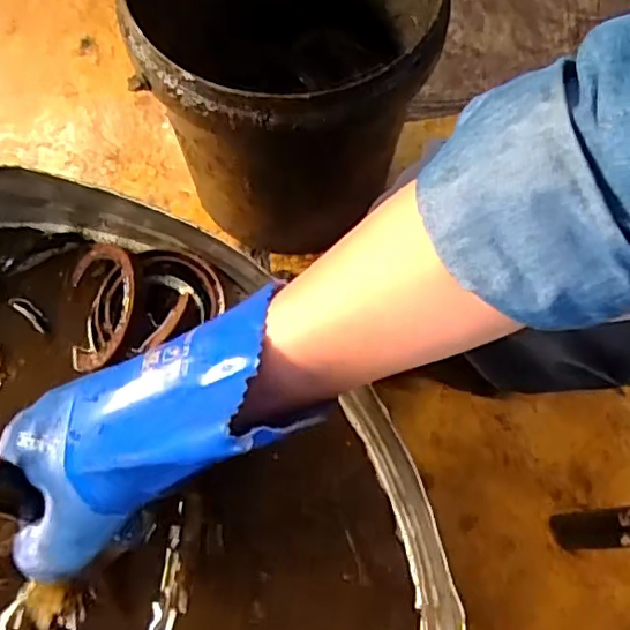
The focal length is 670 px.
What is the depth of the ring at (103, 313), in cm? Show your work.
Endpoints: (99, 243), (99, 370)
Actual span ≈ 8.7 cm
Span in the image = 370 - 243 = 127 px
Distance = focal length · actual span / span in the image = 670 · 8.7 / 127 = 45.9 cm
